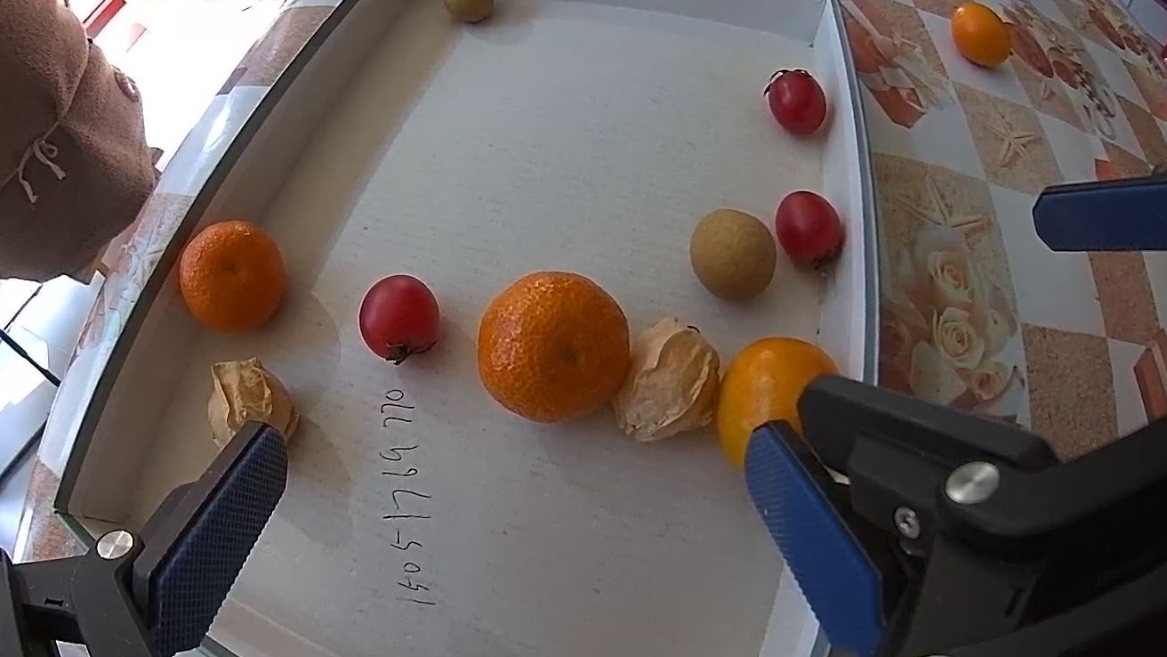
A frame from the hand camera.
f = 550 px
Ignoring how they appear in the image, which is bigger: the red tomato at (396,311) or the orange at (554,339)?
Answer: The orange
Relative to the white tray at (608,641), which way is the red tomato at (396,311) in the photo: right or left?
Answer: Left
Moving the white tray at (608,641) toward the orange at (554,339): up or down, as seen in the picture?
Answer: Up
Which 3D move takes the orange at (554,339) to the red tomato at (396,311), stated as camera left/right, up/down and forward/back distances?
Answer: Left 4.2 centimeters / up 0.5 centimeters / forward 2.3 centimeters
